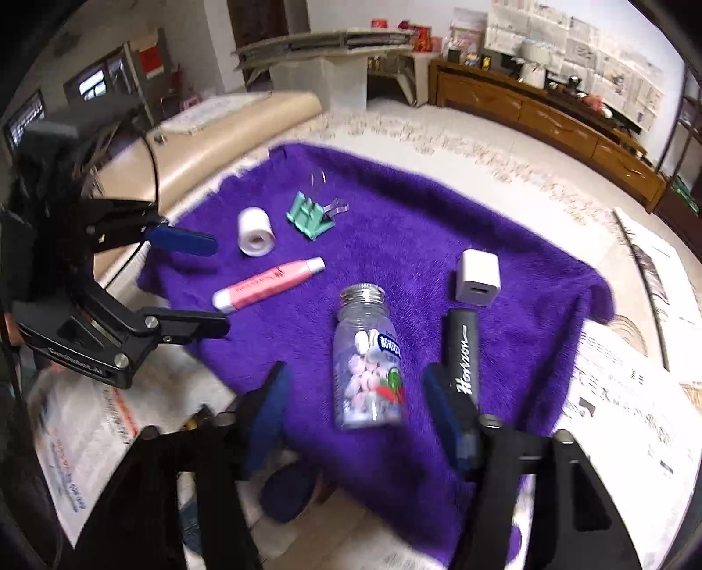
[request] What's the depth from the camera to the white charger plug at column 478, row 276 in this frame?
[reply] 16.4 cm
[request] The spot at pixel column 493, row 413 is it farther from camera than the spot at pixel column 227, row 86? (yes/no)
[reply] no
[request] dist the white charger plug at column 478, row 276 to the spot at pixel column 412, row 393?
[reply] 8.6 cm
